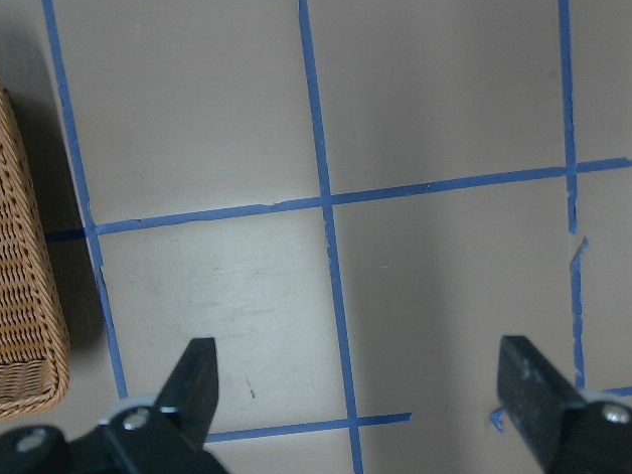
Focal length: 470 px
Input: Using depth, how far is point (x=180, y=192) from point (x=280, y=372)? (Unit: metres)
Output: 0.210
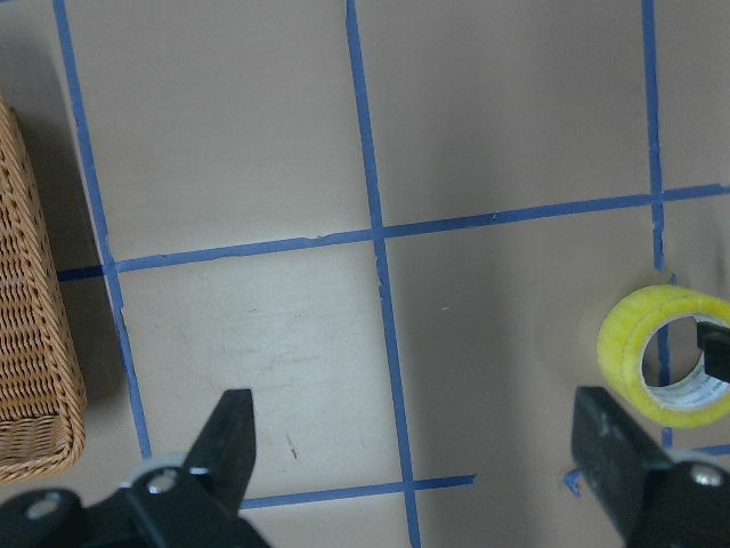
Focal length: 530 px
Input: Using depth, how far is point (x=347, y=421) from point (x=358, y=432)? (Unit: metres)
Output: 0.014
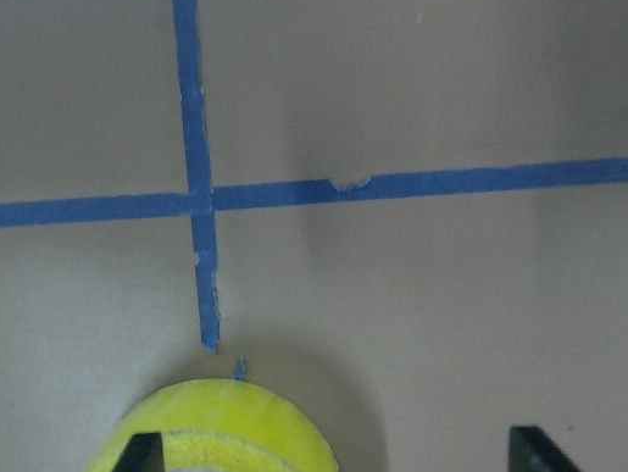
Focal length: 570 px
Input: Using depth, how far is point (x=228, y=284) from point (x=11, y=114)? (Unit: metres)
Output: 0.114
